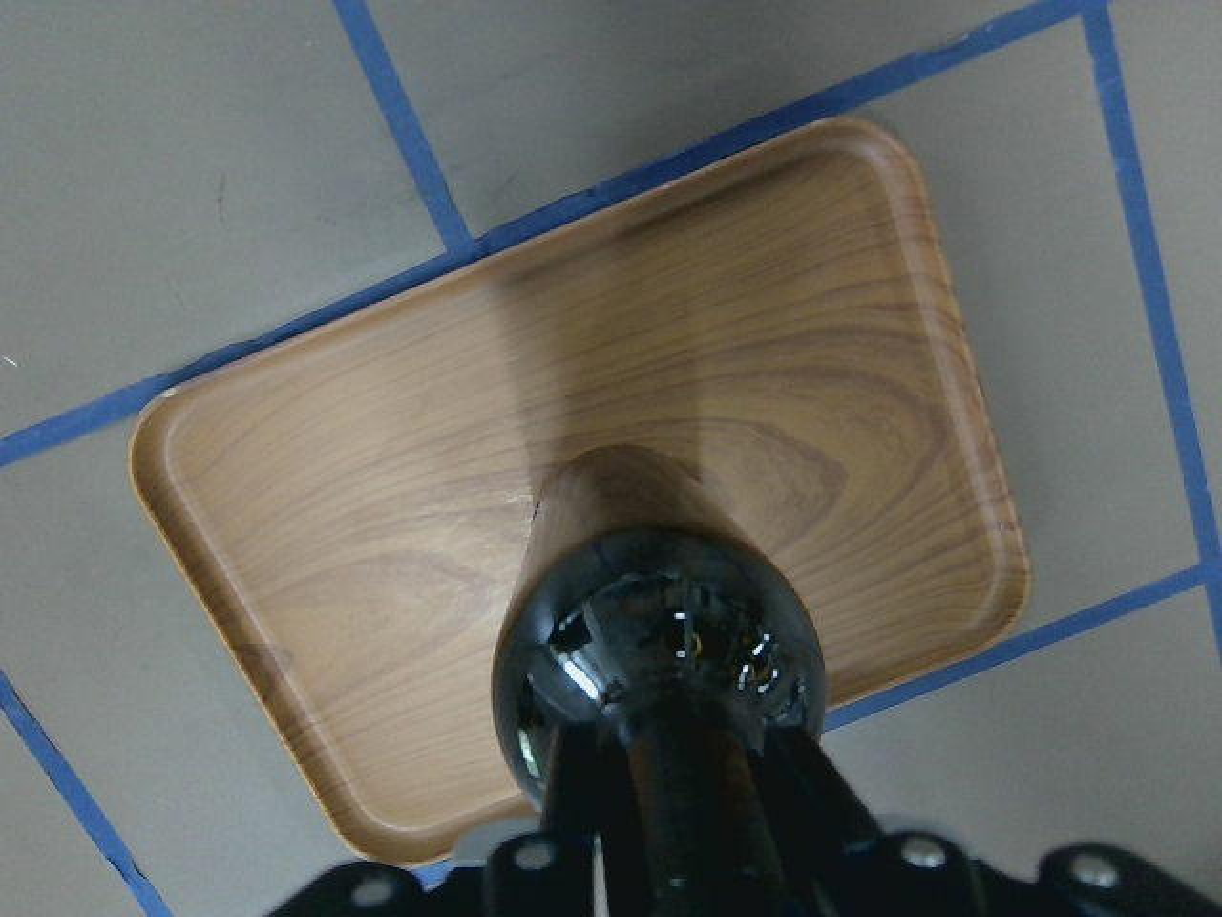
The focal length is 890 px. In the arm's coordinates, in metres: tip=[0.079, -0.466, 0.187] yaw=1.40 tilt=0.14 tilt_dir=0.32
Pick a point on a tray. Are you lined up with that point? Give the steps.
Tray: pixel (753, 323)
Where the gripper would land: (617, 490)
Error right in the picture ≈ 0.054 m
Error up in the picture ≈ 0.064 m
Picture right, in the arm's axes = (cos(yaw), sin(yaw)) = (cos(1.40), sin(1.40)) = (0.170, 0.985)
Picture up, in the arm's axes = (-sin(yaw), cos(yaw)) = (-0.985, 0.170)
Move = error right · picture right + error up · picture up = 0.054 · (0.170, 0.985) + 0.064 · (-0.985, 0.170) = (-0.054, 0.064) m
Target = tip + move = (0.079, -0.466) + (-0.054, 0.064) = (0.025, -0.402) m
Length of the move = √((-0.054)² + 0.064²) = 0.084 m
Lined up (within 0.02 m)? 0.084 ≥ 0.02, so no
